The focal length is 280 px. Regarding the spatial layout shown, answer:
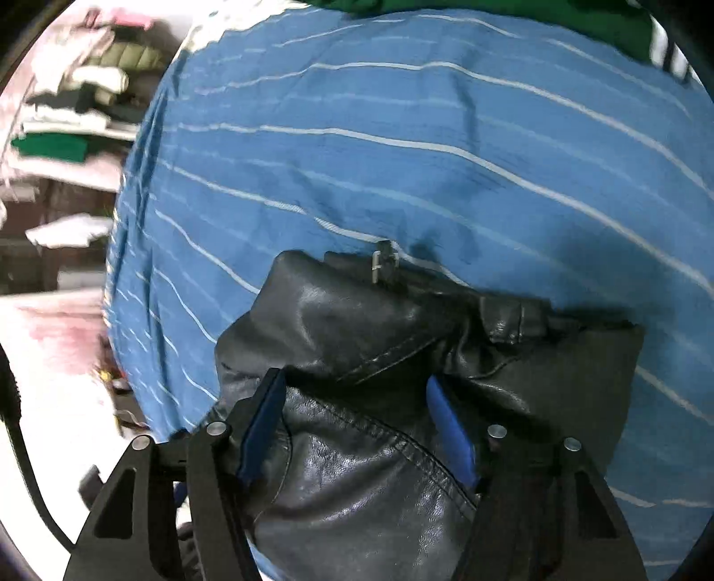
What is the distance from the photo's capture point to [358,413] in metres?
0.099

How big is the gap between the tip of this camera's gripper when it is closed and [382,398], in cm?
2.9

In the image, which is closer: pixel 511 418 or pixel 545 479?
pixel 545 479

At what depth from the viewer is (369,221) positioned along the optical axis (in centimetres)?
12.3

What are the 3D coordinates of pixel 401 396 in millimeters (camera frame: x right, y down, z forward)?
(19, 35, 102)

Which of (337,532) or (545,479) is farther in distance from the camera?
(337,532)

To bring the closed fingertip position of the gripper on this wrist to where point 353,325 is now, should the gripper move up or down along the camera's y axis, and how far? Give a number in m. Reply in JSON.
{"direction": "up", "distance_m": 0.029}

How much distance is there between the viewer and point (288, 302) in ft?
0.384

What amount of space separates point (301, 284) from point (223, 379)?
0.070 metres

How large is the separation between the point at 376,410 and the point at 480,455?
0.047 metres

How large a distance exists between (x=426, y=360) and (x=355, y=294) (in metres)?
0.037

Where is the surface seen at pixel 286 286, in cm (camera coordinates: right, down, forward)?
(-2.9, -0.8, 11.8)

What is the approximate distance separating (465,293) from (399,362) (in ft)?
0.119

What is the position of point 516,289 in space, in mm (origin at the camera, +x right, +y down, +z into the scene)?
(61, -6, 90)

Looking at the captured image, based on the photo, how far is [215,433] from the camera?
0.225 ft

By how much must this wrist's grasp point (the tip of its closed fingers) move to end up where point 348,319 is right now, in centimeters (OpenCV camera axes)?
(-0.3, -3.1, -2.4)

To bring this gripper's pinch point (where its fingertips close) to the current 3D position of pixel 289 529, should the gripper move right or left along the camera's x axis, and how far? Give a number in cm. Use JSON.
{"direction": "left", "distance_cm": 3.2}

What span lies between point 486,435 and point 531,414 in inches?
0.99

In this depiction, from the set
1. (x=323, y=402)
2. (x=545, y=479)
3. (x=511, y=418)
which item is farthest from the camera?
(x=323, y=402)

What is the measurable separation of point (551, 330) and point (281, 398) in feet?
0.360

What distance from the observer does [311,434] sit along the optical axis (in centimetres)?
10.6

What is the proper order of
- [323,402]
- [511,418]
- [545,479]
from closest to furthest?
[545,479], [511,418], [323,402]

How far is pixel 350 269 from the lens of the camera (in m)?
0.123

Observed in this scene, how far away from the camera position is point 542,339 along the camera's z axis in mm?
82

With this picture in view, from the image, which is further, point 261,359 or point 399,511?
point 261,359

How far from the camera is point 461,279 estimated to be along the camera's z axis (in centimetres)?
10.3

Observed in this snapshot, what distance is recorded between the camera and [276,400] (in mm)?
102
